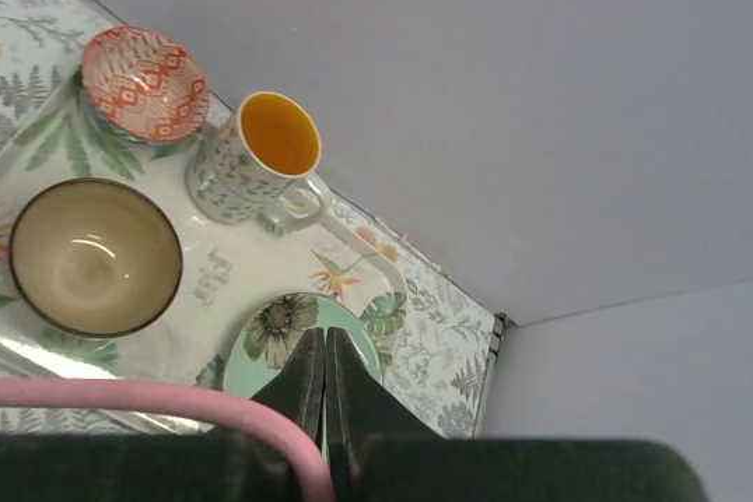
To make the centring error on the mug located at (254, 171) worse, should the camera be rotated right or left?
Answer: Right.
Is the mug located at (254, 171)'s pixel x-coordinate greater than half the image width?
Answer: No.
